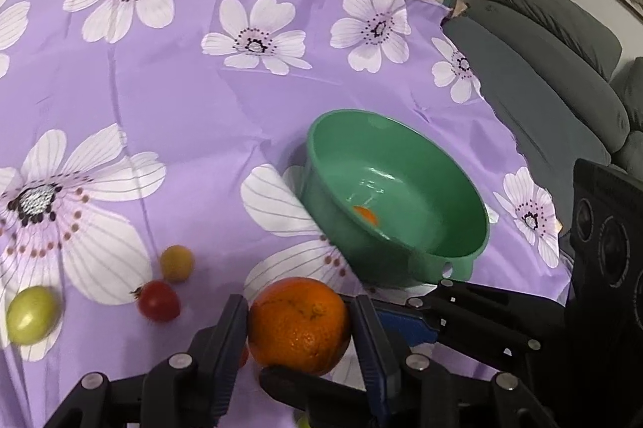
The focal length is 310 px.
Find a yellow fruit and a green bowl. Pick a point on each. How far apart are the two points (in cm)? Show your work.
Yellow fruit: at (176, 263), depth ≈ 20.9 cm
Green bowl: at (427, 180), depth ≈ 36.4 cm
Gap in the image plane ≈ 26.4 cm
Depth gap = 36.4 − 20.9 = 15.5 cm
Total distance = √(gap in the image plane² + depth gap²) = √(26.4² + 15.5²) = 30.6 cm
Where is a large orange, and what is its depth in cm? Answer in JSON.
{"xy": [299, 325], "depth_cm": 10.5}
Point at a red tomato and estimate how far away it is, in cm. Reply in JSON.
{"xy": [160, 300], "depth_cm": 18.5}
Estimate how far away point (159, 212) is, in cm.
23.7
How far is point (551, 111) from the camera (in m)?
0.604
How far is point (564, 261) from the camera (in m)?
0.595
